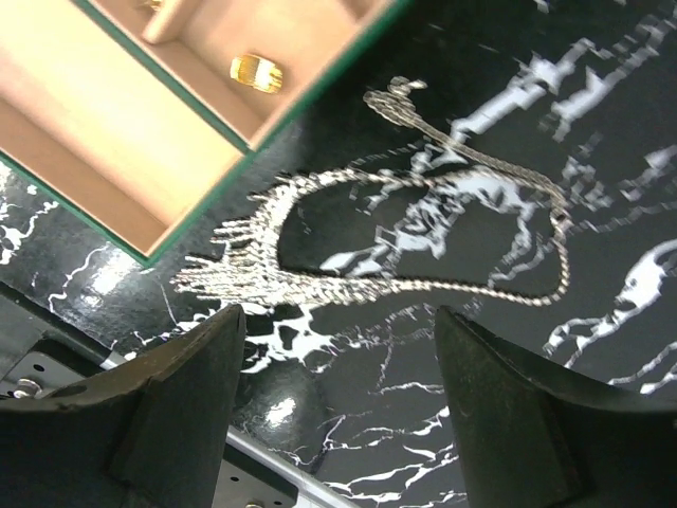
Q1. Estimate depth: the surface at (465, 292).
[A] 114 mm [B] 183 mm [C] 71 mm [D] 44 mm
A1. B

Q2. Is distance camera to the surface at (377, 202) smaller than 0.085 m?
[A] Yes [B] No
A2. B

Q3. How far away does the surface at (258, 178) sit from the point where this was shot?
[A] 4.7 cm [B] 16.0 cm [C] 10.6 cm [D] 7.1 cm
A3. B

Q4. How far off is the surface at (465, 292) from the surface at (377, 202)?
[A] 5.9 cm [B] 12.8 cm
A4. A

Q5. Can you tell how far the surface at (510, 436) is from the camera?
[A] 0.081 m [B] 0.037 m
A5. A

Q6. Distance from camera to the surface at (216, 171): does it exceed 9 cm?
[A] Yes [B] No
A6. A

